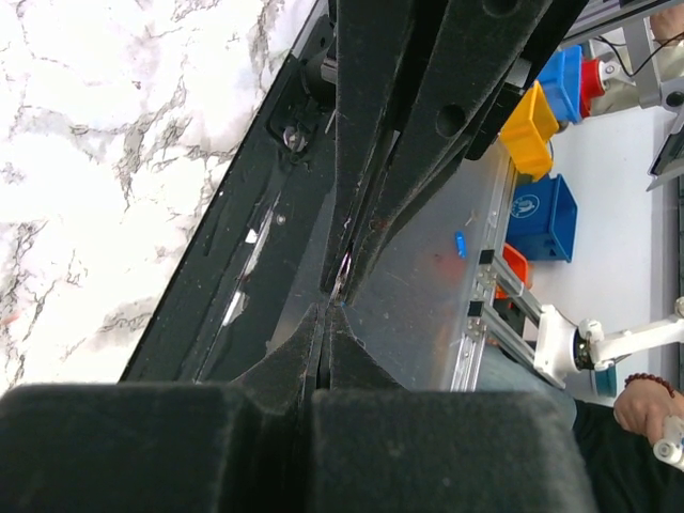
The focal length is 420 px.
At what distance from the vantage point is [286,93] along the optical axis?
49.0 cm

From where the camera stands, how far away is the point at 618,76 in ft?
3.968

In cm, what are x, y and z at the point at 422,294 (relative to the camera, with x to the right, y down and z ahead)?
(12.4, 5.2, 66.9)

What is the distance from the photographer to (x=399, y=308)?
62.4 centimetres

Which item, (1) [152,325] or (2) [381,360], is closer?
(1) [152,325]

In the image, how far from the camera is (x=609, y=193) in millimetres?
2347

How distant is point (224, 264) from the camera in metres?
0.426

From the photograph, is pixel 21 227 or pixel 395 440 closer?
pixel 395 440

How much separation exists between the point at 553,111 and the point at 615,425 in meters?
0.716

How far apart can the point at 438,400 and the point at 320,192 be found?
1.644 feet

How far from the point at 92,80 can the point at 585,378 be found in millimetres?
2006

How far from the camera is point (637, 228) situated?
2164mm

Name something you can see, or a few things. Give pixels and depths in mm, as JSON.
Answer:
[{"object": "key", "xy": [340, 273], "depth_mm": 157}]

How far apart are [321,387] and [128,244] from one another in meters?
0.338

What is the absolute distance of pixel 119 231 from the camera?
0.356m

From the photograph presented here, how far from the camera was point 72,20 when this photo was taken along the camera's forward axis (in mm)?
339

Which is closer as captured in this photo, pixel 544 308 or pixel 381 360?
pixel 381 360

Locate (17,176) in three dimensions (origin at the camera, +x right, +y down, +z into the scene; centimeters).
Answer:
(-24.3, -6.3, 30.8)
